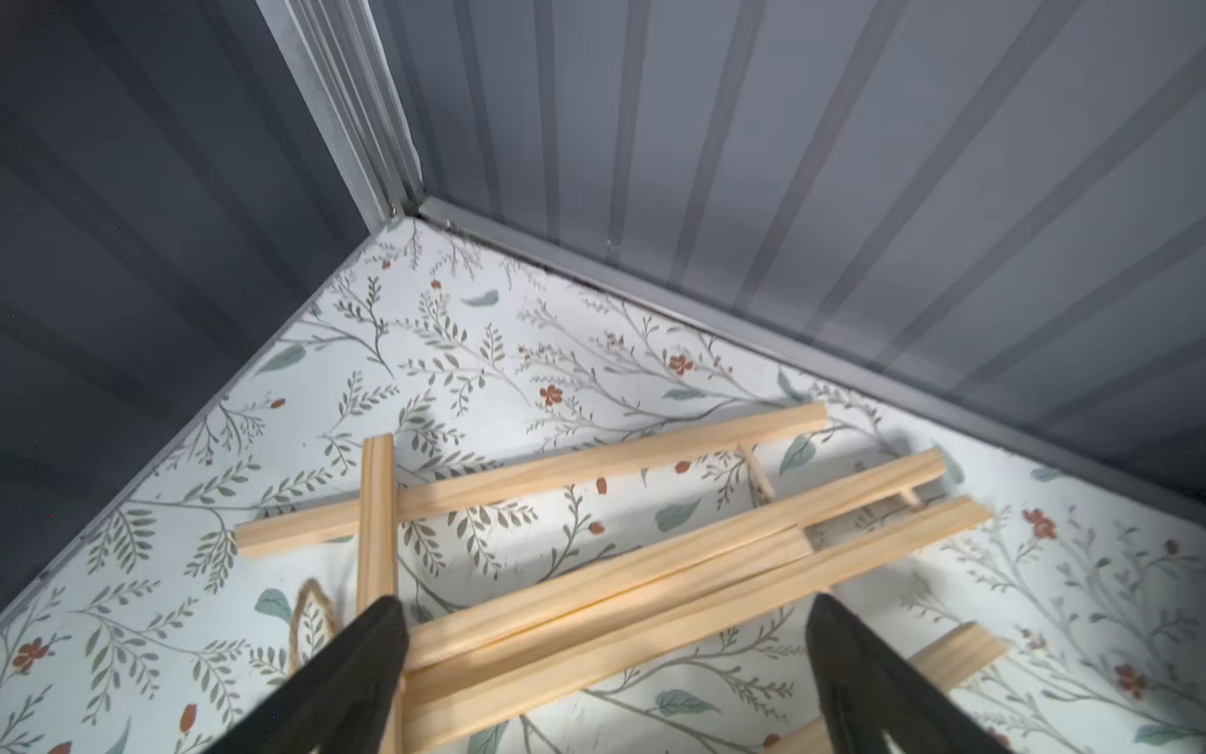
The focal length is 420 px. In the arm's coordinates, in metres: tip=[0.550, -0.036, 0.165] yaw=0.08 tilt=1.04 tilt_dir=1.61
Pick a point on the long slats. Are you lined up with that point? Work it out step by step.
Long slats: at (605, 587)
Where the gripper would land, going straight down: (584, 640)
Error right in the image: about 0.011 m
Error up in the image: about 0.021 m
Image right, in the arm's axes = (cos(yaw), sin(yaw)) = (cos(0.08), sin(0.08)) = (0.997, 0.080)
Image up, in the arm's axes = (-sin(yaw), cos(yaw)) = (-0.080, 0.997)
Move = error right * image right + error up * image up = 0.011 * (0.997, 0.080) + 0.021 * (-0.080, 0.997) = (0.009, 0.022) m
New position = tip + move = (0.550, -0.036) + (0.009, 0.022) = (0.559, -0.014) m
Distance to move = sqrt(0.009^2 + 0.022^2) = 0.024 m
Lined up (within 0.02 m)? 0.024 >= 0.02, so no
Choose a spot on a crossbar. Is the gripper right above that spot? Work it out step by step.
Crossbar: at (377, 523)
Where the gripper would land, going straight down: (584, 640)
Error right in the image: about -0.100 m
Error up in the image: about 0.044 m
Image right, in the arm's axes = (cos(yaw), sin(yaw)) = (cos(0.08), sin(0.08)) = (0.997, 0.080)
Image up, in the arm's axes = (-sin(yaw), cos(yaw)) = (-0.080, 0.997)
Move = error right * image right + error up * image up = -0.100 * (0.997, 0.080) + 0.044 * (-0.080, 0.997) = (-0.103, 0.036) m
New position = tip + move = (0.550, -0.036) + (-0.103, 0.036) = (0.447, 0.000) m
Distance to move = sqrt((-0.103)^2 + 0.036^2) = 0.109 m
Lined up (within 0.02 m)? 0.109 >= 0.02, so no
